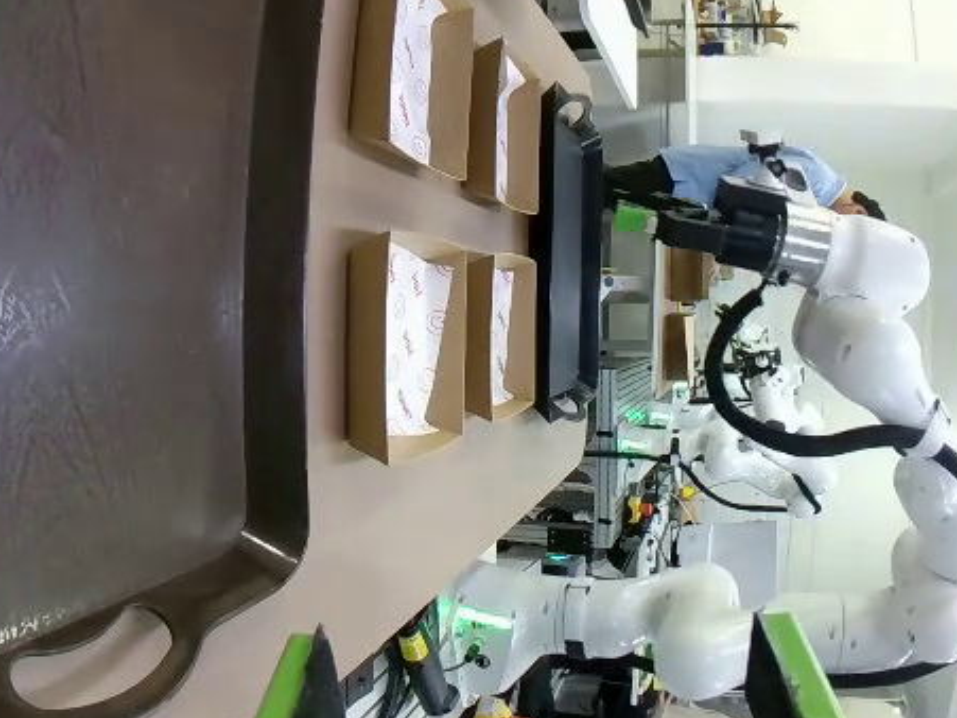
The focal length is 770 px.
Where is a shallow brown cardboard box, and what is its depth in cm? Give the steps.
Position in the image: (520, 372)
Opposite edges: (501, 255), (501, 419)
Size in pixels = 419 - 255 = 164 px
Physical size: about 15.3 cm
Depth = focal length * physical size / size in pixels = 770 * 15.3 / 164 = 71.8 cm
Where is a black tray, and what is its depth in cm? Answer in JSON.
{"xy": [109, 15], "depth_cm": 23.6}
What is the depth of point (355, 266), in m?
0.459
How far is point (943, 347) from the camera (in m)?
4.518
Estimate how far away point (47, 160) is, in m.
0.219
